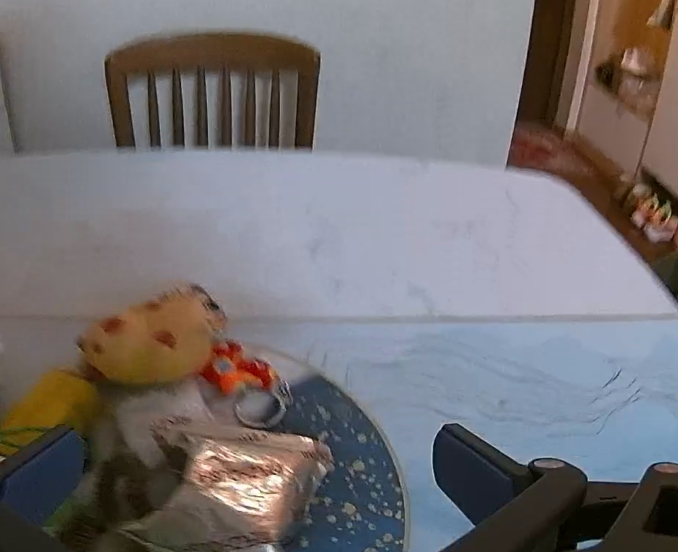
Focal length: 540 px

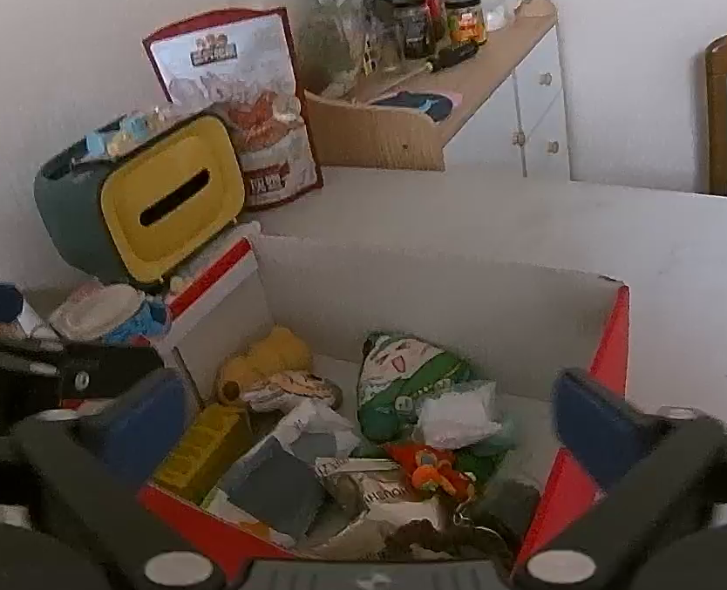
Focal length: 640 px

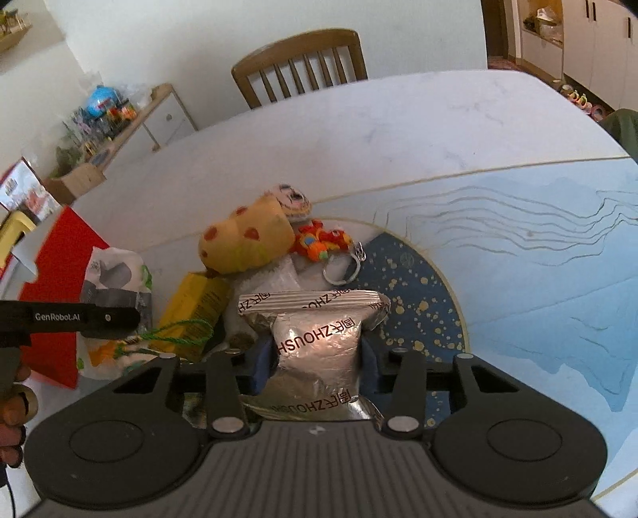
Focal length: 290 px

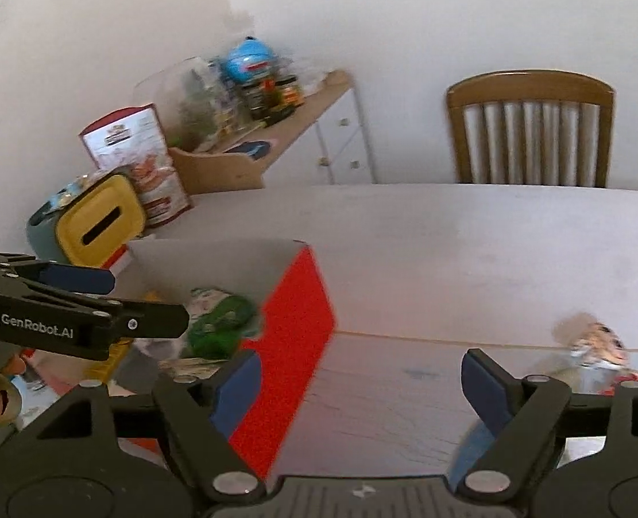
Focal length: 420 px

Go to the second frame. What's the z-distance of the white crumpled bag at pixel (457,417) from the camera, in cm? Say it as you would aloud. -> Thirty-nine centimetres
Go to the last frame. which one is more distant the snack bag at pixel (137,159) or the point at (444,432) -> The snack bag at pixel (137,159)
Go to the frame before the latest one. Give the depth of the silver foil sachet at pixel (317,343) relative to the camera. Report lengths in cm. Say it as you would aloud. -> Twelve centimetres
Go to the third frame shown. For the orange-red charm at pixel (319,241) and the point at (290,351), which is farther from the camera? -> The orange-red charm at pixel (319,241)
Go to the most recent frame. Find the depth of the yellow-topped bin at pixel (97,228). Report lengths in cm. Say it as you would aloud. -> Sixty-nine centimetres
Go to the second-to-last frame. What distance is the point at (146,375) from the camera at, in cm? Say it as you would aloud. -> Eight centimetres
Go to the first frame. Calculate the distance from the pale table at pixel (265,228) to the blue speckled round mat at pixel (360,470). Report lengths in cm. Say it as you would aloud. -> Twenty-six centimetres
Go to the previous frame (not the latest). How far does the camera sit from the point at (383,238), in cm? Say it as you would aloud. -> Twenty-four centimetres
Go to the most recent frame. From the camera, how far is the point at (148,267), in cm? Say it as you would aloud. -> Fifty-five centimetres
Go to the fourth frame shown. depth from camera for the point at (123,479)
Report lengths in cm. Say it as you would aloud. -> Six centimetres
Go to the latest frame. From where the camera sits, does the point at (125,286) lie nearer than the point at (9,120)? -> Yes
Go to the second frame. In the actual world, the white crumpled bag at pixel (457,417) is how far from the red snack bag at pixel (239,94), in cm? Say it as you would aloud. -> Forty-eight centimetres
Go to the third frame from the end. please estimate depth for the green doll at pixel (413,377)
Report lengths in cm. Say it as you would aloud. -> Forty-three centimetres
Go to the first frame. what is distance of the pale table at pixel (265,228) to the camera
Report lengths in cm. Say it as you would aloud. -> Fifty centimetres
